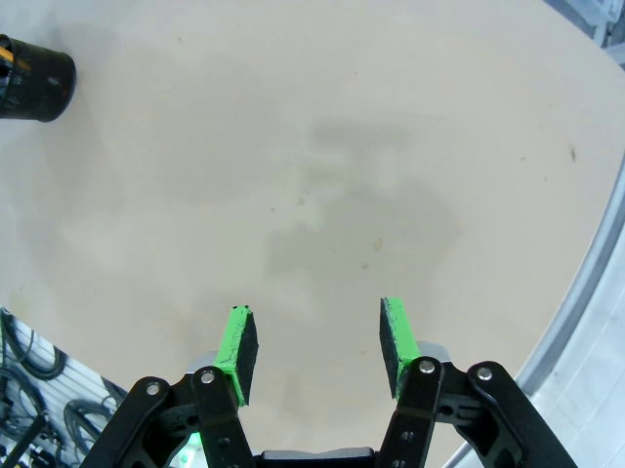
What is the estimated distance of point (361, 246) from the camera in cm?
31.4

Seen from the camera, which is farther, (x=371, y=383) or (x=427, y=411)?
(x=371, y=383)

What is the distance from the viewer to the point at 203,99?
289 mm

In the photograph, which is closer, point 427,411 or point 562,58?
point 427,411

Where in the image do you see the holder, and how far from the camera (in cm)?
(31,79), 22.3 cm

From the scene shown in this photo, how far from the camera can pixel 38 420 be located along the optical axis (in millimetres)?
492

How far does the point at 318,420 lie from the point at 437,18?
0.43 m

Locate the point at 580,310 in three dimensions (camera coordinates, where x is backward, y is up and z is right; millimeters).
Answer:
(-367, -91, 351)

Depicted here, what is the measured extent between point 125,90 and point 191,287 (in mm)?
204

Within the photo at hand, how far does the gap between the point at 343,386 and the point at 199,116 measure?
11.80 inches

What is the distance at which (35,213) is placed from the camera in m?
0.32

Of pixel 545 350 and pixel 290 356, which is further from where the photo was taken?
pixel 545 350

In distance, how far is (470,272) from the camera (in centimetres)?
31.7

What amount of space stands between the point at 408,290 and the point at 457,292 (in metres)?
0.05

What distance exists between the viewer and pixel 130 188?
0.31 m

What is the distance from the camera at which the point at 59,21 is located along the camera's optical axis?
0.27 metres

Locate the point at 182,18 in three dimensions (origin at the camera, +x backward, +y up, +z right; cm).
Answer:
(-27.0, 20.9, -12.3)

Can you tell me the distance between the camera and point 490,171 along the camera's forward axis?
29.5 centimetres
